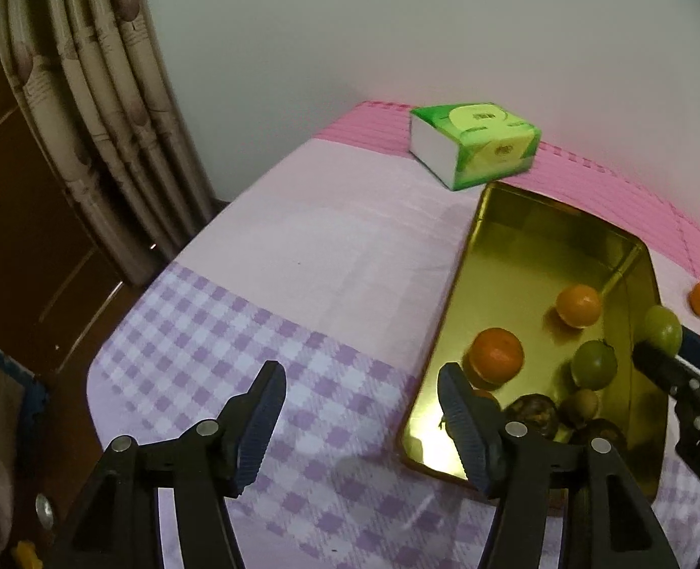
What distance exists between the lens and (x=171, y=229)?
0.937 m

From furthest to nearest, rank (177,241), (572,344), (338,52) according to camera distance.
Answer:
(177,241), (338,52), (572,344)

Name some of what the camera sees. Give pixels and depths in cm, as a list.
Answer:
- checked cloth [197,342]: 22.6 cm
- tissue pack [475,150]: 27.3 cm

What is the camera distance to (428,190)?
310 mm

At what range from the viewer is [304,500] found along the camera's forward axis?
0.153m

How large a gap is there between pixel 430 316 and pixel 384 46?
0.438 meters

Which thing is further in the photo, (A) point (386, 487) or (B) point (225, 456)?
(A) point (386, 487)

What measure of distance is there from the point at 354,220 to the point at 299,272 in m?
0.076

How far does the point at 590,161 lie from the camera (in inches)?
13.38

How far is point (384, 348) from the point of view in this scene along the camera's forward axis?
21.1 cm

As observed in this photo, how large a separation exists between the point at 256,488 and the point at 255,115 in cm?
73.9

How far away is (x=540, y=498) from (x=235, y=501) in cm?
18.2

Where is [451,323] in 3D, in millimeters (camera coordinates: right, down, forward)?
(73, 28, 217)

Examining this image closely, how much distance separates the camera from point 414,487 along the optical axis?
0.504 ft

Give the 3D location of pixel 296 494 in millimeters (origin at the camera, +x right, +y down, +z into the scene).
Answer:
(-33, 127, 156)

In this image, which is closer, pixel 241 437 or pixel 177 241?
pixel 241 437

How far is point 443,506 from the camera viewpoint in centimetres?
14.4

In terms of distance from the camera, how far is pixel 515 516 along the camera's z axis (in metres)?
0.044
